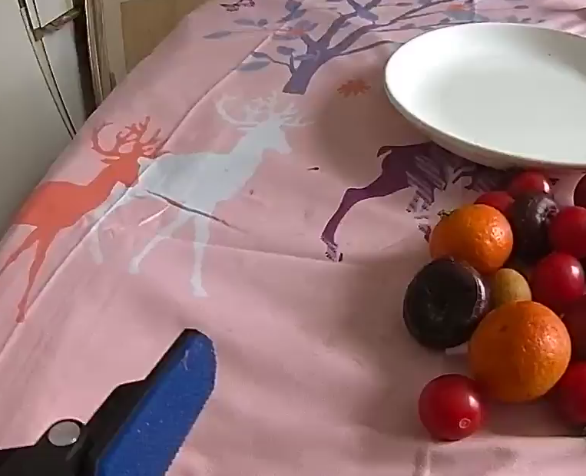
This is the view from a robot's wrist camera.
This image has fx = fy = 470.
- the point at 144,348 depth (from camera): 25 cm.
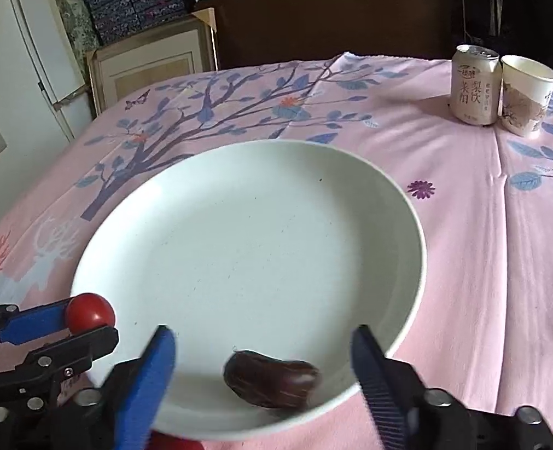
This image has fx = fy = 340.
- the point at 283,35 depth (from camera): 106 cm.
